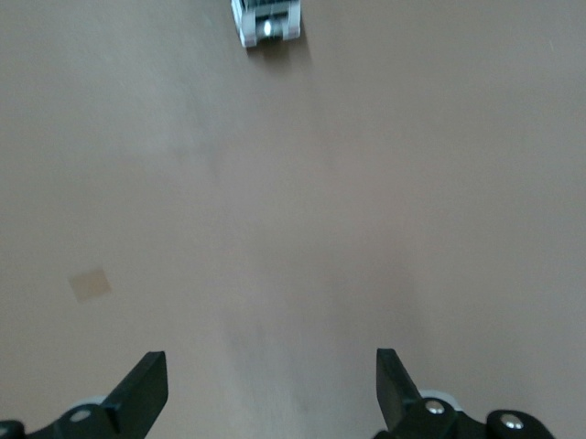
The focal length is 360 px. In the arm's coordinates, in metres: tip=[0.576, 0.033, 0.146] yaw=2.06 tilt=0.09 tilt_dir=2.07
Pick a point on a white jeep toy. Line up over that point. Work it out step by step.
White jeep toy: pixel (261, 18)
Going straight down, the gripper lands at: (269, 278)
Gap right in the image ≈ 0.000 m
Gap up in the image ≈ 0.219 m
Image right, in the arm's axes = (cos(yaw), sin(yaw)) = (cos(2.06), sin(2.06)) = (-0.470, 0.883)
Image up, in the arm's axes = (-sin(yaw), cos(yaw)) = (-0.883, -0.470)
Move = gap right · image right + gap up · image up = 0.000 · (-0.470, 0.883) + 0.219 · (-0.883, -0.470) = (-0.193, -0.103) m
Target = tip + move = (0.576, 0.033) + (-0.193, -0.103) = (0.383, -0.070) m
Length of the move = √((-0.193)² + (-0.103)²) = 0.219 m
Already lined up (within 0.02 m)? 0.219 ≥ 0.02, so no
